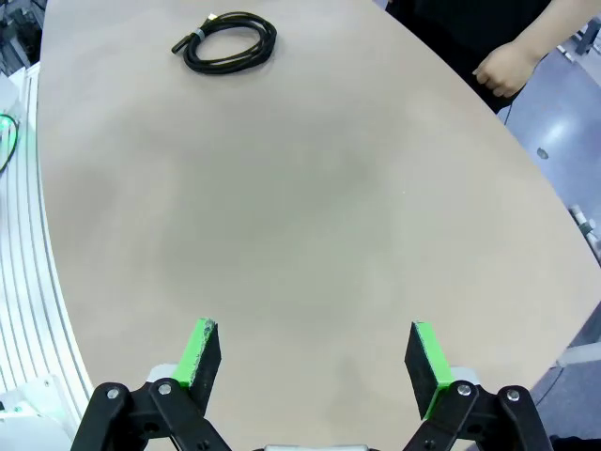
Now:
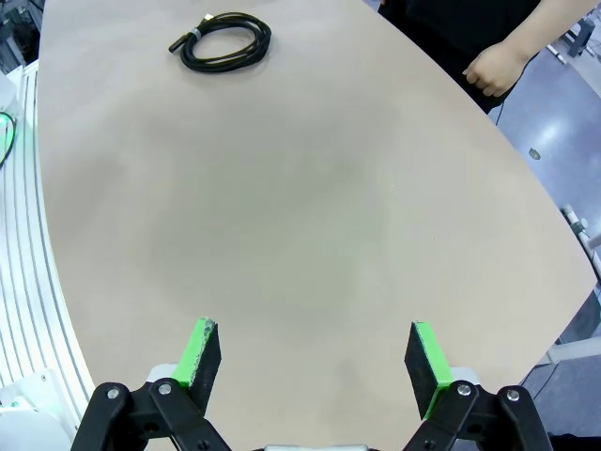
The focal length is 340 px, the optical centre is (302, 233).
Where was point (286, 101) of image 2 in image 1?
[292, 103]
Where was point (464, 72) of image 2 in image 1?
[474, 72]
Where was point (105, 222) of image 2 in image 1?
[107, 229]
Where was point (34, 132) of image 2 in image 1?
[36, 135]
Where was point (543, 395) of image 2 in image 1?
[549, 397]
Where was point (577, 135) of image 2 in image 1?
[584, 135]
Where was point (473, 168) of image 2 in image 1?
[484, 173]
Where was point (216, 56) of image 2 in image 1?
[220, 57]
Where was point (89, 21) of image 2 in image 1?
[91, 21]
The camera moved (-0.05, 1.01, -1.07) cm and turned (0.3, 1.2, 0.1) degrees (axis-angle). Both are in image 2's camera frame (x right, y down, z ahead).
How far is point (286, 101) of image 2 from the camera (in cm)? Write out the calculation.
In image 1: (292, 103)
Lens distortion: too large to triangulate
Depth by eye ≈ 41.1 cm
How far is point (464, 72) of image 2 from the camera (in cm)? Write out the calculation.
In image 1: (474, 72)
Lens distortion: too large to triangulate
Depth by eye ≈ 61.0 cm
